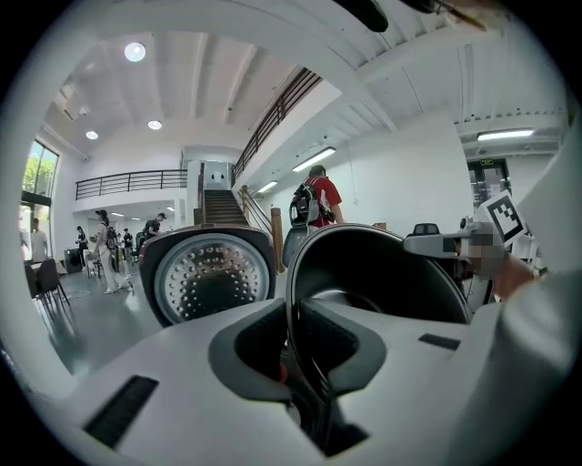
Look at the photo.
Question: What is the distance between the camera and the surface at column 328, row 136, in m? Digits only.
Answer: 2.284

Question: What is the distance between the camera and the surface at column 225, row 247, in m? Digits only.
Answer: 0.245

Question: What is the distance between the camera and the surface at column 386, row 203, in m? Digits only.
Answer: 2.011

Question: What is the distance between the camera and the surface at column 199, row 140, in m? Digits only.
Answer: 4.425

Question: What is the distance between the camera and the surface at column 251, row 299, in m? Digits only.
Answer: 0.293

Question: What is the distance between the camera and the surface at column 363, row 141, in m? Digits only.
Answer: 2.149

